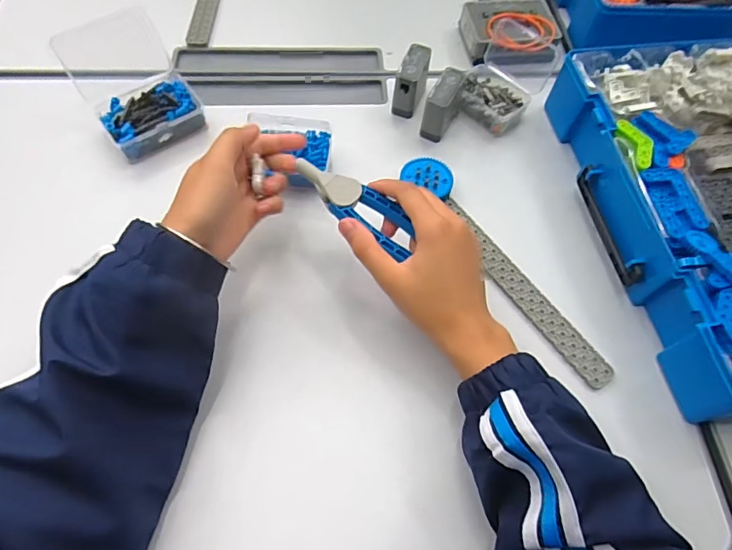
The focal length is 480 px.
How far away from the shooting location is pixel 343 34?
592mm

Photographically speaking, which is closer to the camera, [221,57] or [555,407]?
[555,407]

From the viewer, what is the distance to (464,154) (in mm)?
503

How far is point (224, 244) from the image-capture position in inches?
14.78

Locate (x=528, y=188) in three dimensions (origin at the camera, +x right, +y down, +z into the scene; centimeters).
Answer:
(16.2, -8.6, 47.9)

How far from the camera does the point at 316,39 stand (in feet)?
1.925

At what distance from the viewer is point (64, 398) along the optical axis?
281 mm

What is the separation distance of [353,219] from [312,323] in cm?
10.3

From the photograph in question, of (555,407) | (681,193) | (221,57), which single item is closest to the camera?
(555,407)

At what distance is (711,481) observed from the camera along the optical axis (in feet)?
1.195

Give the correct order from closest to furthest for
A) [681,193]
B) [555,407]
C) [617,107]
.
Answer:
[555,407], [681,193], [617,107]

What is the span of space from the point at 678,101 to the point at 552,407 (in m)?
0.352

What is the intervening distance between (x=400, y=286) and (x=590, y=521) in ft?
0.610

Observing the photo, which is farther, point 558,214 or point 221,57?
point 221,57

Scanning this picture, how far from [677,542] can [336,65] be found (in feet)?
1.793

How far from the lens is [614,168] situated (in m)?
0.436

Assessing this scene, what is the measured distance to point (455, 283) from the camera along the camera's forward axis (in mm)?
344

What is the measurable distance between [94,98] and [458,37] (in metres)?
0.410

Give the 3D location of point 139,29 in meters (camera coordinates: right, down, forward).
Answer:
(-0.226, -0.245, 0.478)

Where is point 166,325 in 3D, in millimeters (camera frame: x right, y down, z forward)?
(-134, 34, 321)

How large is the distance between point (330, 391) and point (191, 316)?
0.125m

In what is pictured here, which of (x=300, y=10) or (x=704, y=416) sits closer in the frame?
(x=704, y=416)

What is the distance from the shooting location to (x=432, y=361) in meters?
0.386
